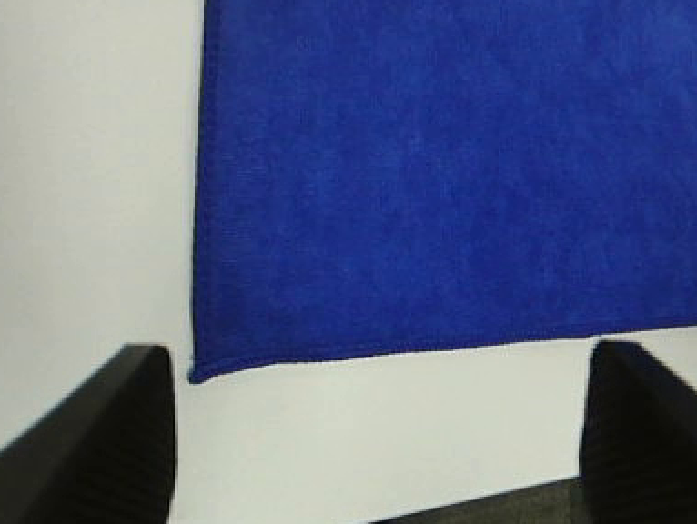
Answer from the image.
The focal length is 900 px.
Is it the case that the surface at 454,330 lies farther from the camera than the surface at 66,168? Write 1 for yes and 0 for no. 1
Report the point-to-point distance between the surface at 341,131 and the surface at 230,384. 8.9 cm
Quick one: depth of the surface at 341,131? 29.9 cm
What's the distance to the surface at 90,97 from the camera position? 25.7 cm
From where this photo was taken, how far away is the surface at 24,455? 9.1 cm
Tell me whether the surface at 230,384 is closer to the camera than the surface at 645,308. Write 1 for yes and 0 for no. 1
